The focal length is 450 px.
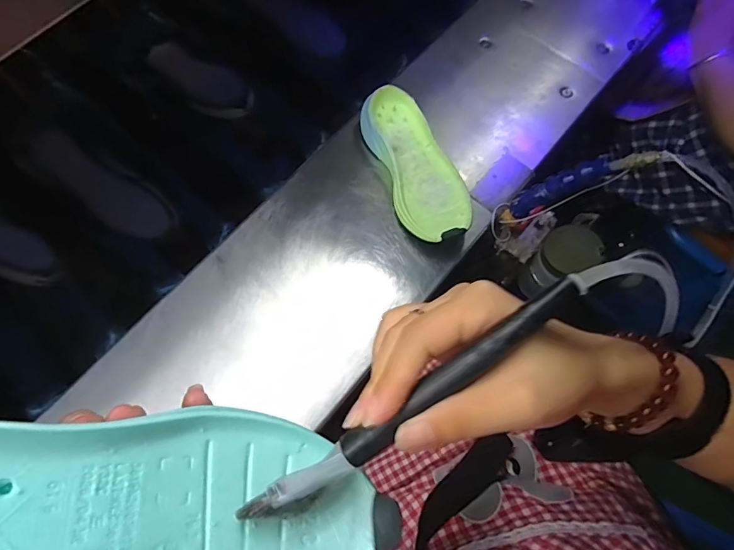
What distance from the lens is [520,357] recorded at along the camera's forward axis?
18.4 cm

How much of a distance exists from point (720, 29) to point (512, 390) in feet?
2.582

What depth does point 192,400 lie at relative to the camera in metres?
0.215

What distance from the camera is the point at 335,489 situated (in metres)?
0.220

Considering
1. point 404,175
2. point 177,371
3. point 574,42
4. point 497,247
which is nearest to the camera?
point 177,371

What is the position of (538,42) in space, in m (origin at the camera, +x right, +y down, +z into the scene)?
(0.266, -0.362, 0.694)

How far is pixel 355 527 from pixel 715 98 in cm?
74.8

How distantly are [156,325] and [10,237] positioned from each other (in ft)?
0.731

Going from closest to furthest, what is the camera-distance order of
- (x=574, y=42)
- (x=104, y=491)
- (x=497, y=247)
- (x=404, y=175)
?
(x=104, y=491) → (x=404, y=175) → (x=497, y=247) → (x=574, y=42)

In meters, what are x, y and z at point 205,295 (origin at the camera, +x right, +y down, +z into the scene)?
(-0.189, 0.024, 0.520)

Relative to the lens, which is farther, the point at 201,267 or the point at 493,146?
the point at 493,146

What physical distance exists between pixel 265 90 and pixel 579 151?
0.755 meters

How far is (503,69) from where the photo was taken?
2.190ft

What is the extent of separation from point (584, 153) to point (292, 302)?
882mm

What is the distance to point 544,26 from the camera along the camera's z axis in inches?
27.51

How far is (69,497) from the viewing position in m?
0.171

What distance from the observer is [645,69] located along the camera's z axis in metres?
0.905

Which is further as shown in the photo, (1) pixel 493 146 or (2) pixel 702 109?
(2) pixel 702 109

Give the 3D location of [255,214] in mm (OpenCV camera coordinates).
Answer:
(-140, -76, 562)

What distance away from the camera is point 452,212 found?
534 mm

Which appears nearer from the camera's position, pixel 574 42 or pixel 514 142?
pixel 514 142

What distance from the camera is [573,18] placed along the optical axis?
2.313ft
